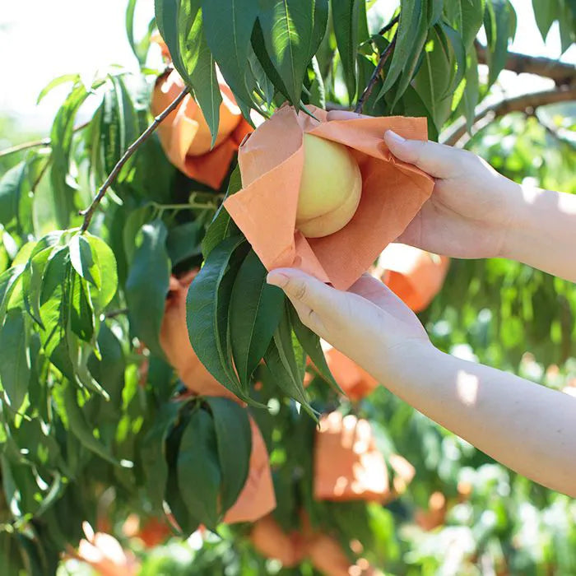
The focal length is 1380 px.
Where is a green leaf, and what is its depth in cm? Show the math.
Location: (214, 313)
Edge pixels: (214, 376), (224, 239)
Span in the image = sqrt((224 - 214)**2 + (376 - 239)**2) = 137 px
True span ~ 10.5 cm
Depth = focal length * true span / span in the image = 1380 * 10.5 / 137 = 105.8 cm
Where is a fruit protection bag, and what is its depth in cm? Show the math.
Location: (283, 187)
Edge pixels: (225, 208), (429, 177)
Span in the image = sqrt((429 - 225)**2 + (208 - 177)**2) = 206 px
True span ~ 15.6 cm
Depth = focal length * true span / span in the image = 1380 * 15.6 / 206 = 104.5 cm
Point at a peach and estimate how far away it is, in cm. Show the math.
Location: (327, 188)
Edge pixels: (322, 236), (330, 141)
Span in the image = sqrt((330 - 322)**2 + (236 - 141)**2) = 95 px
True span ~ 7.2 cm
Depth = focal length * true span / span in the image = 1380 * 7.2 / 95 = 104.6 cm
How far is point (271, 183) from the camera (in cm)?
99.1
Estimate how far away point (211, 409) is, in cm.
146.2
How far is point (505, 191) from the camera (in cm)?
111.6
